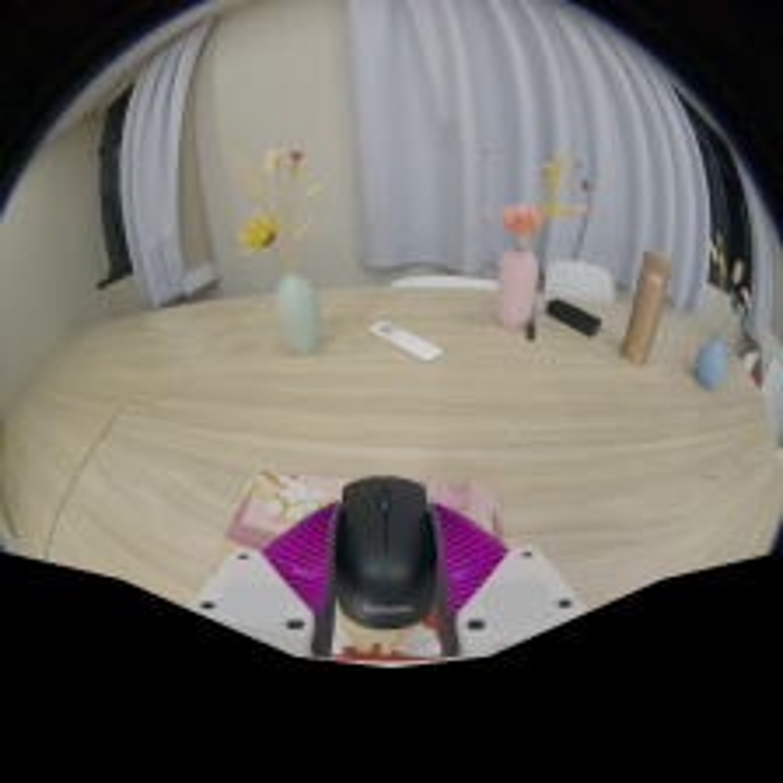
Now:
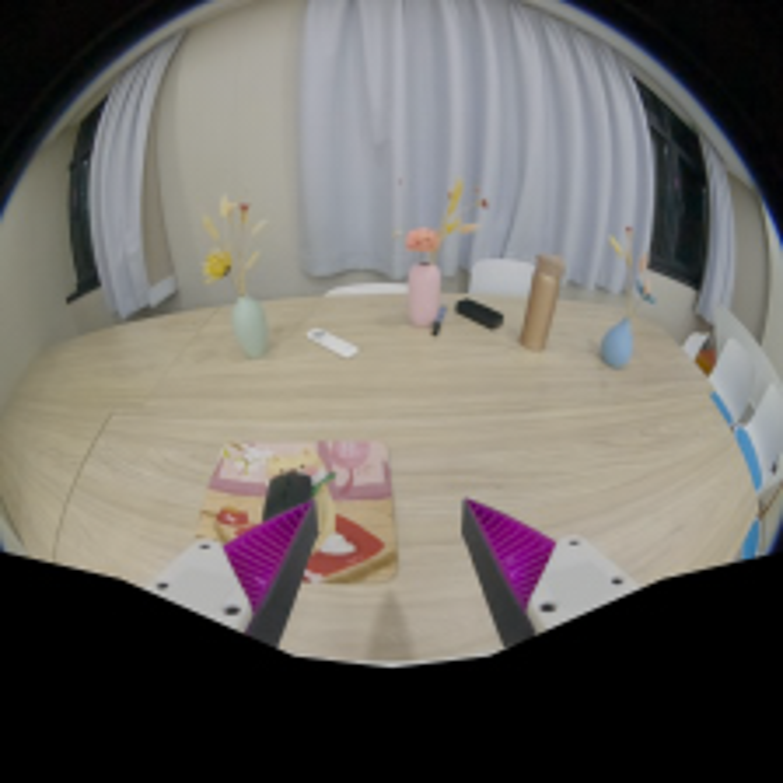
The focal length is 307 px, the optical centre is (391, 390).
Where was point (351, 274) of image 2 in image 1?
[413, 268]
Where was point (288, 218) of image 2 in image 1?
[344, 203]
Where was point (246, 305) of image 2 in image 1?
[294, 286]
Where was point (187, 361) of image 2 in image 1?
[217, 354]
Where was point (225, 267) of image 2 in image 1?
[268, 234]
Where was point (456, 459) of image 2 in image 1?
[582, 509]
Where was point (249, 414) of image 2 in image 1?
[293, 430]
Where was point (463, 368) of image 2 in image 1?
[571, 382]
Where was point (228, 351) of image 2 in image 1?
[270, 344]
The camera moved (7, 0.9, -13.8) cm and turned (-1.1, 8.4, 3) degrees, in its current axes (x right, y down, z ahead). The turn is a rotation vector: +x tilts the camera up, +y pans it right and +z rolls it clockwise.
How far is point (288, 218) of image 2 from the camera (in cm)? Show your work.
Match in image 1: (344, 203)
Lens distortion: too large to triangulate
Depth ≈ 104.3 cm
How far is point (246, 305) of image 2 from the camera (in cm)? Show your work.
Match in image 1: (294, 286)
Lens distortion: too large to triangulate
Depth ≈ 52.6 cm
